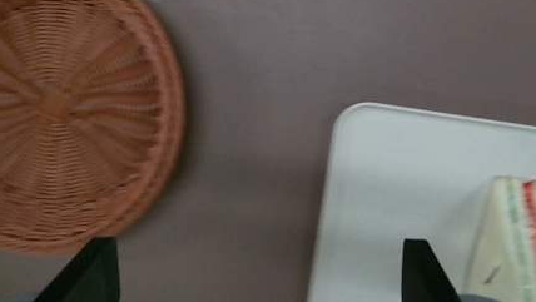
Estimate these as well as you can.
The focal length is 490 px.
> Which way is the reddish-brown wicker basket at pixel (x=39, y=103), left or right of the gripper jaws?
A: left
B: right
A: left
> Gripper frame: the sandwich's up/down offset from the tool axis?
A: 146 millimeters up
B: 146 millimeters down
B: 146 millimeters down
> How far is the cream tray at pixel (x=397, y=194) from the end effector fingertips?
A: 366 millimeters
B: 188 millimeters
A: 366 millimeters
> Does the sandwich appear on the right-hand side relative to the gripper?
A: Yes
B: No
A: Yes
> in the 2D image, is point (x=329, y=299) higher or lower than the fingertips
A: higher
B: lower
B: lower
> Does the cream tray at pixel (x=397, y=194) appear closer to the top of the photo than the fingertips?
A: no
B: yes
B: yes
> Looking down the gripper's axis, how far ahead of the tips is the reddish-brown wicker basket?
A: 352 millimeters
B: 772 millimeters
A: 352 millimeters
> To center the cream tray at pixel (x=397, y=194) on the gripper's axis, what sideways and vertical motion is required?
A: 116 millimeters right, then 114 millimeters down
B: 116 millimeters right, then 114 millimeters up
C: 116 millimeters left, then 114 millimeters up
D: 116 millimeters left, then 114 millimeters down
A: 116 millimeters right, then 114 millimeters down
